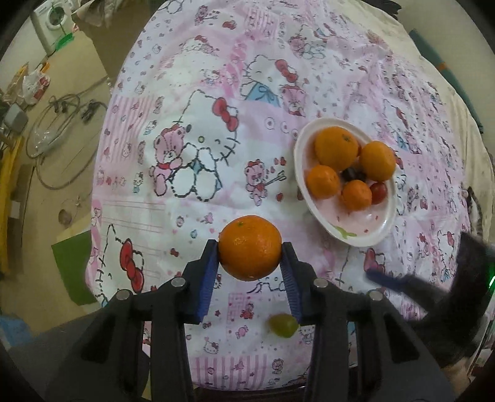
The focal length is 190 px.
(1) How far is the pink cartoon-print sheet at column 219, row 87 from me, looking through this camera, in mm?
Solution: 220
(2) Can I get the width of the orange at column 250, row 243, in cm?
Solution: 3.8
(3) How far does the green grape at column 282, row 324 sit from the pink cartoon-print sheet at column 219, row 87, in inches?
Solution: 11.8
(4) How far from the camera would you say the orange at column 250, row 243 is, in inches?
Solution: 4.2
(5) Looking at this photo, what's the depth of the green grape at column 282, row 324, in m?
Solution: 0.173
